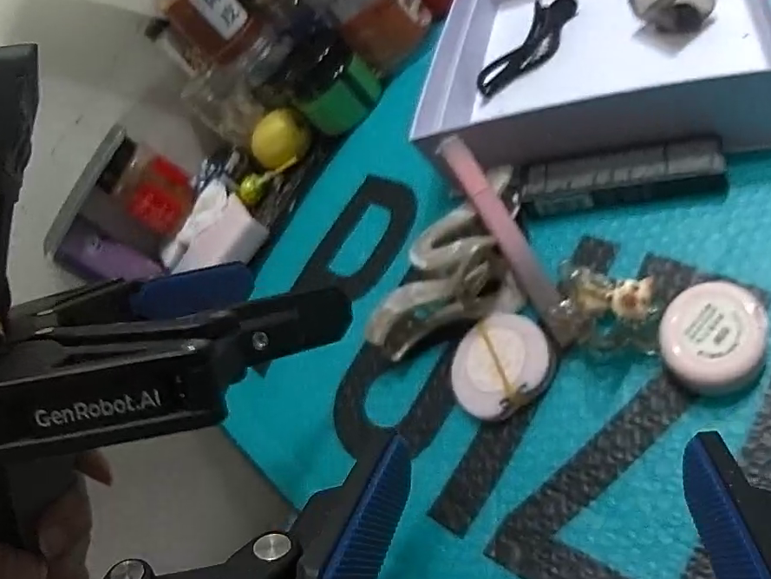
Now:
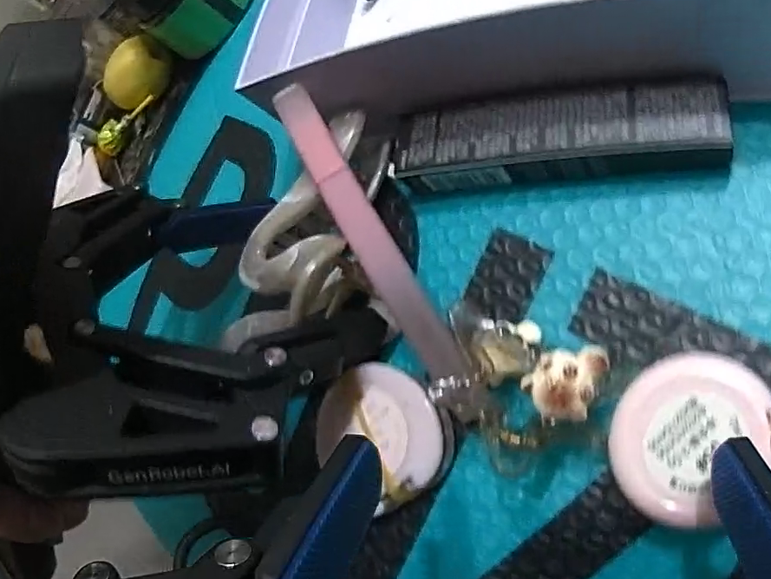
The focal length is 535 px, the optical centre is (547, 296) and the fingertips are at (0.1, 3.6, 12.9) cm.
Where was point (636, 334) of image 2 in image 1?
[672, 284]
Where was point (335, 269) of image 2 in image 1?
[482, 262]
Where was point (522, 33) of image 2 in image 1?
[597, 112]
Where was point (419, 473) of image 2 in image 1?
[531, 380]
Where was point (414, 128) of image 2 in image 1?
[530, 173]
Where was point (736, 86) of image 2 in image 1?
[728, 140]
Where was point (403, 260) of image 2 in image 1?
[529, 244]
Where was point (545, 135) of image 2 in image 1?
[614, 174]
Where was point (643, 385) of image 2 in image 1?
[679, 299]
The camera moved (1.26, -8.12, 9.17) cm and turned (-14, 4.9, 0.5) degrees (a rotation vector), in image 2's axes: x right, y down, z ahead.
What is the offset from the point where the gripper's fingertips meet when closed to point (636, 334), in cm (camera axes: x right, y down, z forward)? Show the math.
Match in image 1: (672, 284)
Lens distortion: small
Without the rotation = (672, 284) rotated by (14, -4.9, -0.5) degrees = (627, 150)
Disparity in y = 150 - 334 = -184 px
Pixels from centre = 150 - 296 = -146 px
Depth = (focal length × move down - pixels from centre × move ahead) / disparity = (535 × (-8.12) - (-146) × 9.17) / (-184) = (-4344.2 - (-1338.82)) / (-184) = -3005.38 / (-184) = 16.3 cm
Right of the camera = (x - centre x) × depth / focal length = (636 - 547) × 16.3 / 535 = 2.7 cm
Down from the camera = (y - centre y) × depth / focal length = (334 - 296) × 16.3 / 535 = 1.2 cm
Offset = (right, down, depth) - fingertips = (2.7, 1.2, 16.3) - (0.1, 3.6, 12.9) = (2.6, -2.4, 3.4) cm
If I closed now, would that point be between the fingertips? no
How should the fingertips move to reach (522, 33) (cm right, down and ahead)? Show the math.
Match in image 1: (597, 112)
Lens distortion: too large to triangulate
Depth by eye ≈ 14.6 cm
Right of the camera ≈ -0.7 cm
Down from the camera ≈ -7.9 cm
Offset = (right, down, depth) - fingertips = (-0.7, -7.9, 14.6) - (0.1, 3.6, 12.9) = (-0.8, -11.5, 1.7) cm
If I closed now, would that point be between the fingertips? no
